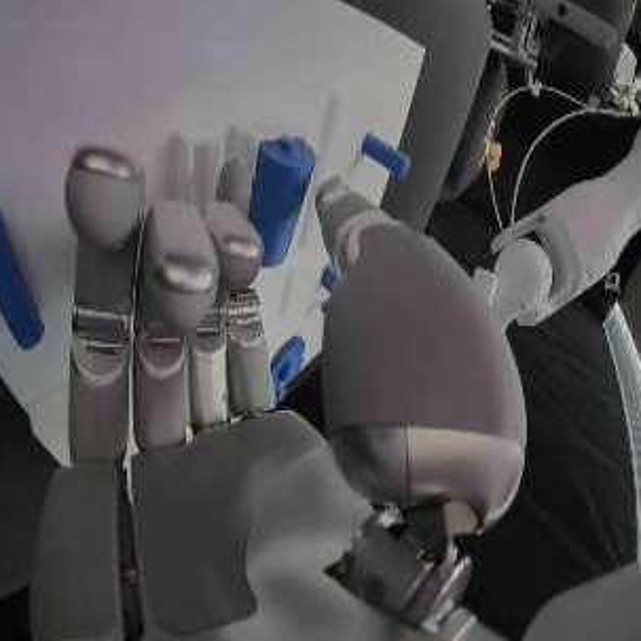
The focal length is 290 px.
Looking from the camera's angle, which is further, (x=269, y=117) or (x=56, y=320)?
(x=269, y=117)

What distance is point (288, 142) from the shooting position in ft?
0.45

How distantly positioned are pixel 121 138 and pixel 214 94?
0.05 metres

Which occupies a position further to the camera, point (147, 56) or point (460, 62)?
point (460, 62)

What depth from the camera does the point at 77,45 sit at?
0.05m

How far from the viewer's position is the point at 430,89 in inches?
12.09

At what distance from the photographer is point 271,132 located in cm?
14.6

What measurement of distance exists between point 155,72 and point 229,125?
4.7 centimetres

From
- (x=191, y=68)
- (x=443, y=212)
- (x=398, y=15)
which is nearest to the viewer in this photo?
(x=191, y=68)

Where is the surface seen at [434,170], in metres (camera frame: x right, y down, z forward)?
(0.235, -0.227, 0.511)

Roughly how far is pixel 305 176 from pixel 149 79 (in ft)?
0.28

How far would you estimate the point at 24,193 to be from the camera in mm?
63

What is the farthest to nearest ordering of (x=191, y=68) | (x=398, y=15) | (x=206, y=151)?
(x=398, y=15), (x=206, y=151), (x=191, y=68)

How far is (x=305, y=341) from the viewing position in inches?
15.41

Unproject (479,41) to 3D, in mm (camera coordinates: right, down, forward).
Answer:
(322, -393, 384)

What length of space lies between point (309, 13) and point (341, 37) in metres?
0.03

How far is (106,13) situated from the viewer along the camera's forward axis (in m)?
0.05

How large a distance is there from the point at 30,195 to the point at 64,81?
0.126 ft

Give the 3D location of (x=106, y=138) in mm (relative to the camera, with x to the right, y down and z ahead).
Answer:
(-84, -55, 80)

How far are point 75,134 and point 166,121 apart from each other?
4.0 centimetres

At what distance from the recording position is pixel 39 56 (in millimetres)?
44

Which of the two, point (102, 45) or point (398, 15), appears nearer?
point (102, 45)

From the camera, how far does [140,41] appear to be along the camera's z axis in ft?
0.23
